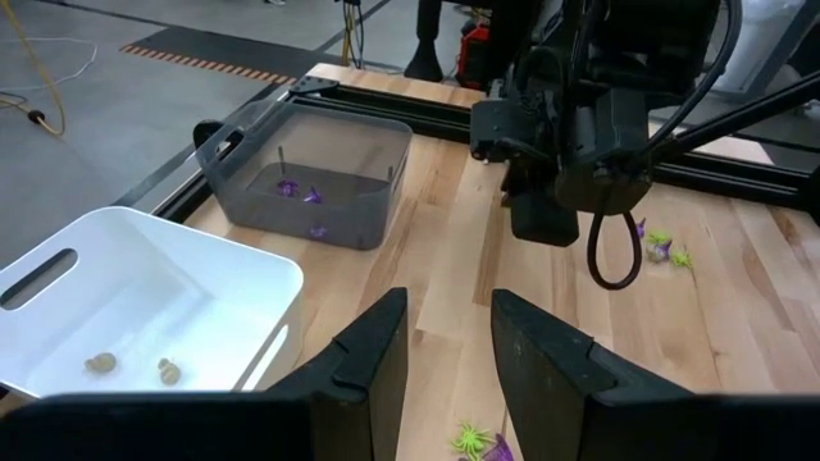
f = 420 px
- distance from fingertips to the white bin near (169,293) (mm): 342
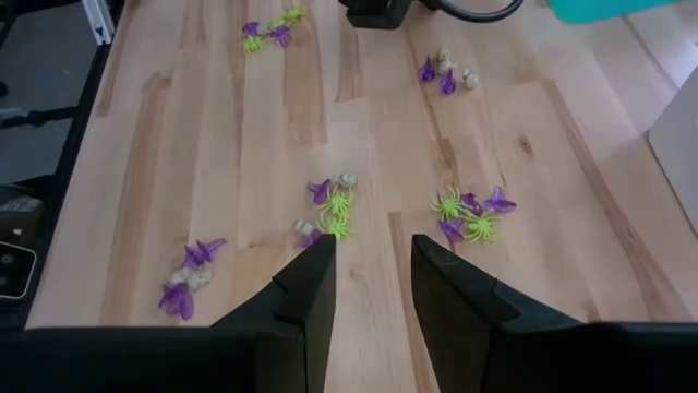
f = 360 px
- distance from fingertips to the small purple trinket near (428,74) (mm): 292
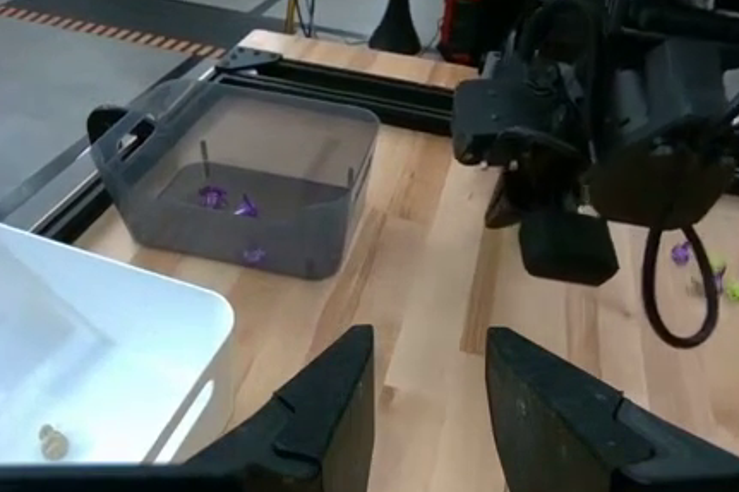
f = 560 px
- distance from fingertips to the white bin near (55,336) (mm): 343
